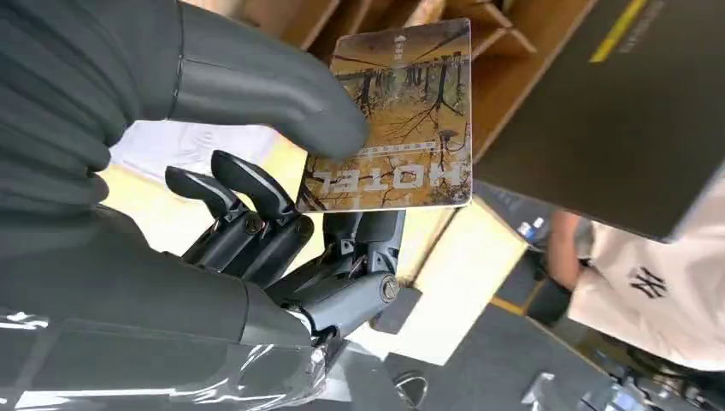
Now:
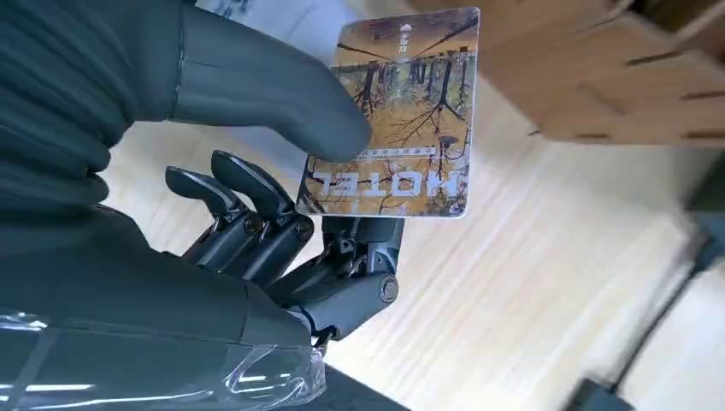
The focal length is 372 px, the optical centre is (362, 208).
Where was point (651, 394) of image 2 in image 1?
[435, 279]
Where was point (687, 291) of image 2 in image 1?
[458, 215]
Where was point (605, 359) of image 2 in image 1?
[407, 263]
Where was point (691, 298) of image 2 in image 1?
[459, 219]
